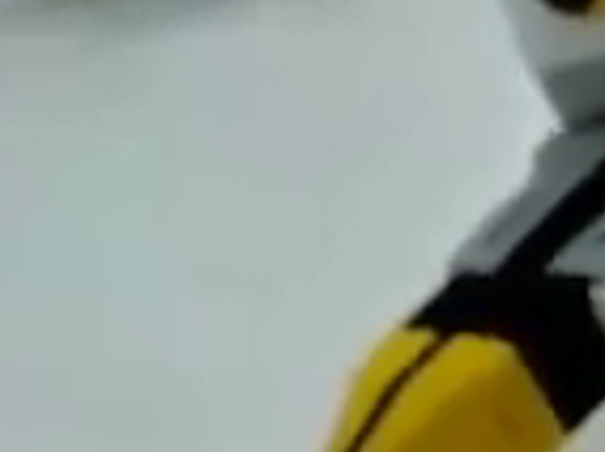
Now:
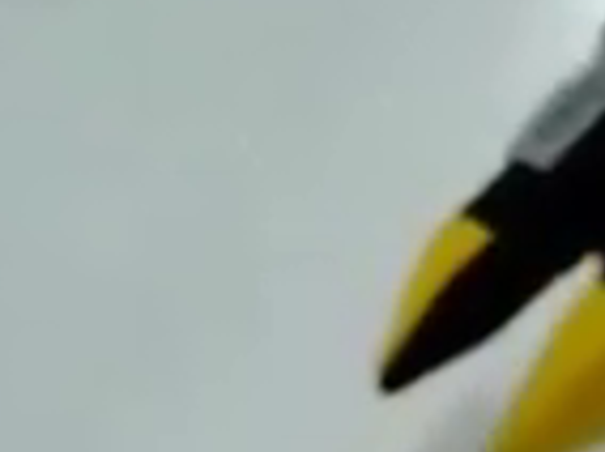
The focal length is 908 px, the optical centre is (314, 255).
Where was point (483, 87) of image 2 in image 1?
[428, 175]
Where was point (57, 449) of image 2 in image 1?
out of view
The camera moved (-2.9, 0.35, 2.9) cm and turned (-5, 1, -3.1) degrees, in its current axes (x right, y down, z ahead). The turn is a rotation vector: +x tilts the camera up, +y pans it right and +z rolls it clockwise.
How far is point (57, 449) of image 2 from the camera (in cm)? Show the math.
In image 1: out of view, so can't triangulate
Depth by eye ≈ 24.6 cm
